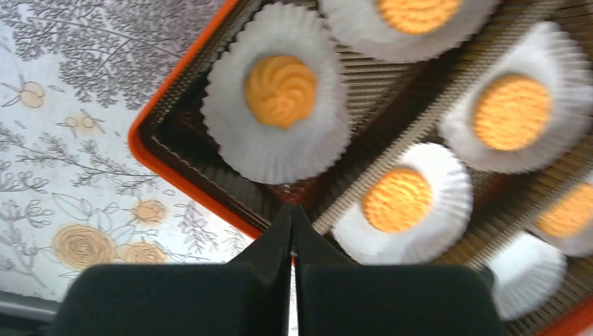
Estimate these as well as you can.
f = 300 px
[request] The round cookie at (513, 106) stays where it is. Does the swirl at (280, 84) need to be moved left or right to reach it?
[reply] Right.
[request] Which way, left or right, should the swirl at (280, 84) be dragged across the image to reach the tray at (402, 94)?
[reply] Right.
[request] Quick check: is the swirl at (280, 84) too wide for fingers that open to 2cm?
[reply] Yes.
